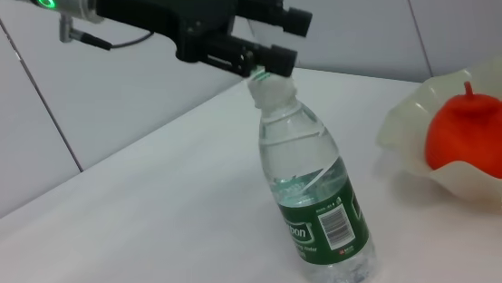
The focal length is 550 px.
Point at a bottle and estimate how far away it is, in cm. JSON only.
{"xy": [305, 173], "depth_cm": 40.1}
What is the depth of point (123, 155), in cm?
90.5
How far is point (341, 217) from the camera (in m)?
0.409
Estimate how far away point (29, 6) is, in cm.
85.0
